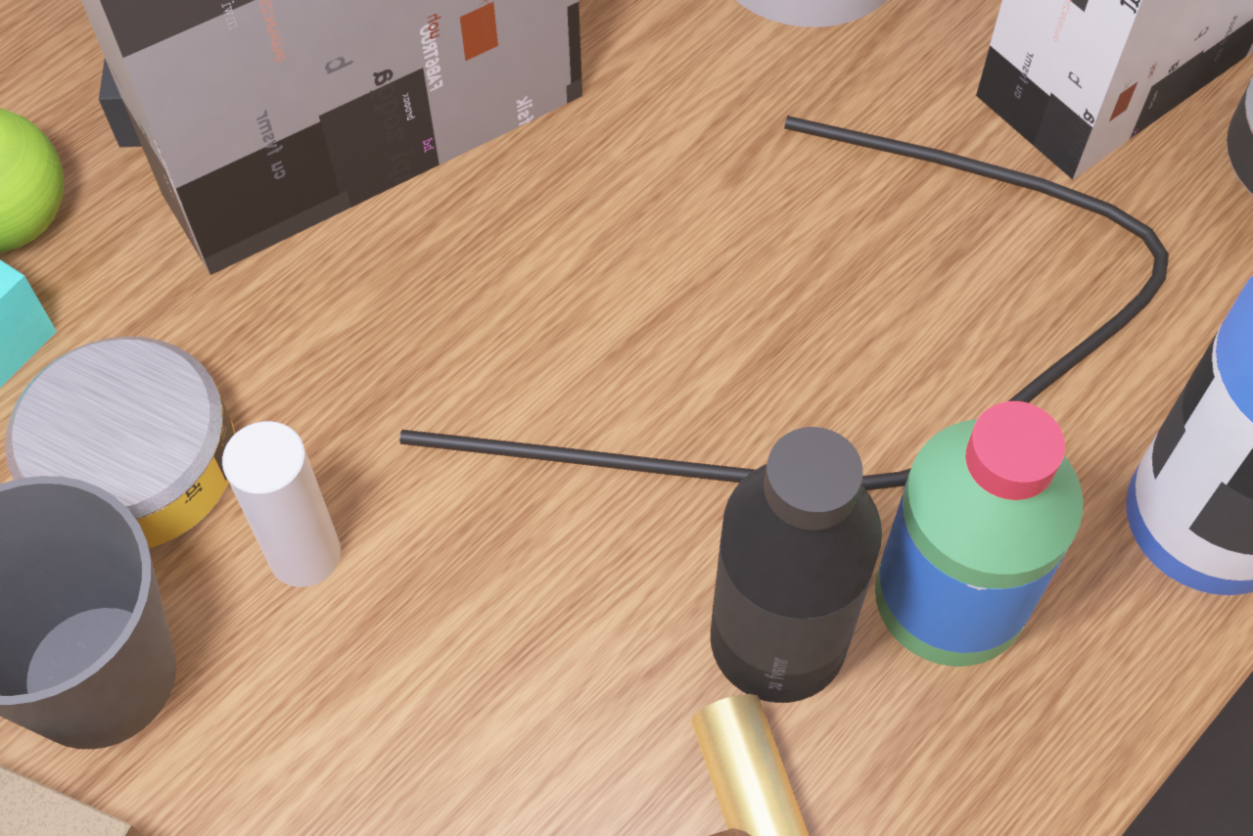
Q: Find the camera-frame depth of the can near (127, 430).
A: 25.2 inches
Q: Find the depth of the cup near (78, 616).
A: 25.0 inches
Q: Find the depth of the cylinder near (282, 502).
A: 22.9 inches
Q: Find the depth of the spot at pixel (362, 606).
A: 25.2 inches
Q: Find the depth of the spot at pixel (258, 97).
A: 25.5 inches
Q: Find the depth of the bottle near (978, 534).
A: 21.5 inches
